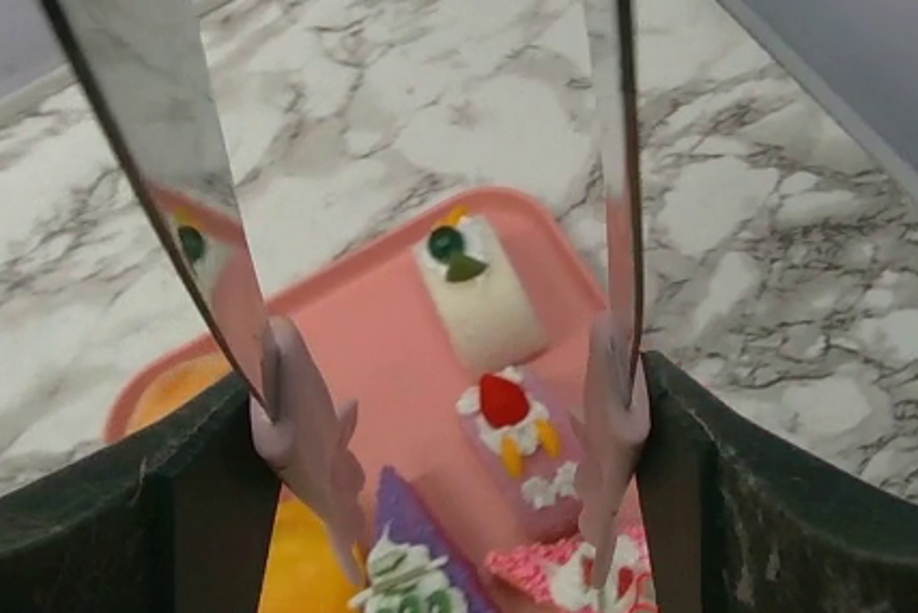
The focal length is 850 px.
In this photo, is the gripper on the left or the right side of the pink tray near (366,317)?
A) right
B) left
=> A)
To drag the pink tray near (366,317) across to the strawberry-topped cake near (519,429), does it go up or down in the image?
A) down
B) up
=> A)
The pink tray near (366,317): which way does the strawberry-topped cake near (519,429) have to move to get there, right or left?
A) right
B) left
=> B)
